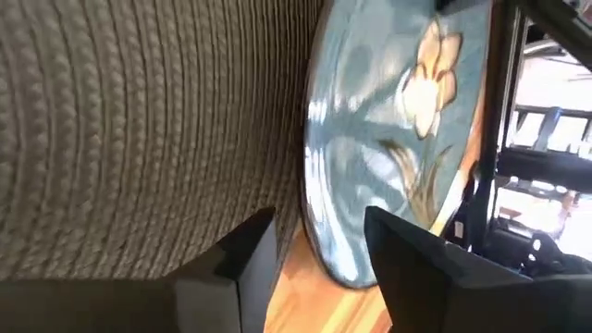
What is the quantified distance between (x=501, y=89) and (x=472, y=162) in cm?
9.5

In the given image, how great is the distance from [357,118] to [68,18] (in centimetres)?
12.3

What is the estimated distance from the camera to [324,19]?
0.119m

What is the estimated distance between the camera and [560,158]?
0.377 meters

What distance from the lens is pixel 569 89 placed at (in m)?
3.168

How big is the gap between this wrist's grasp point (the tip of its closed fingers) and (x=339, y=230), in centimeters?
6.1

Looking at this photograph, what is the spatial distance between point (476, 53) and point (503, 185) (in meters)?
0.278

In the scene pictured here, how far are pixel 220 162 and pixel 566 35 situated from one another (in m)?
0.357

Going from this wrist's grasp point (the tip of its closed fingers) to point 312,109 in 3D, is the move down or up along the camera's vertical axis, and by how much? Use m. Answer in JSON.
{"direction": "up", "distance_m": 0.044}

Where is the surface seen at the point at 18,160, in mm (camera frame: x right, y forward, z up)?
(-62, 65, 2)

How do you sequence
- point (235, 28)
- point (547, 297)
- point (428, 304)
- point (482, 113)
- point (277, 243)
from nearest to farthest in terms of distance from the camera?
point (547, 297)
point (428, 304)
point (235, 28)
point (277, 243)
point (482, 113)

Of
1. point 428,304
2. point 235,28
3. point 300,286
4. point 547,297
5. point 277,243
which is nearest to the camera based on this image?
point 547,297

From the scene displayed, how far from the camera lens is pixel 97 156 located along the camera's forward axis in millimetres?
76

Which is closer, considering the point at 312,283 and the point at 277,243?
the point at 277,243

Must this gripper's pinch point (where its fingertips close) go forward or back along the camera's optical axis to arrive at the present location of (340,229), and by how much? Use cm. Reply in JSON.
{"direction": "forward", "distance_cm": 5.9}

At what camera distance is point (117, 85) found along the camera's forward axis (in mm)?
76

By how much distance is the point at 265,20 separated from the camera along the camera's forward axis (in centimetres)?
10.3

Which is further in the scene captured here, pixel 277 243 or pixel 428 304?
pixel 277 243

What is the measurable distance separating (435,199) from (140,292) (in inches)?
11.05

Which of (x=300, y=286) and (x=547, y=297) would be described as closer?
(x=547, y=297)

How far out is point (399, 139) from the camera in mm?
200

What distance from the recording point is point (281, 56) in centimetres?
11.3

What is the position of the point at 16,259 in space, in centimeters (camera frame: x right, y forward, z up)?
(-6.6, 7.0, -2.1)

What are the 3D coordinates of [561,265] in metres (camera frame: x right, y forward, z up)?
(0.436, 0.492, -0.161)

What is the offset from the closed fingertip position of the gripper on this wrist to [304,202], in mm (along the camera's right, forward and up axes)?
(-7, 27, 4)

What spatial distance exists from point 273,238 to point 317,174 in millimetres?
57

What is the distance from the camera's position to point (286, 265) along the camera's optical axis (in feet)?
0.490
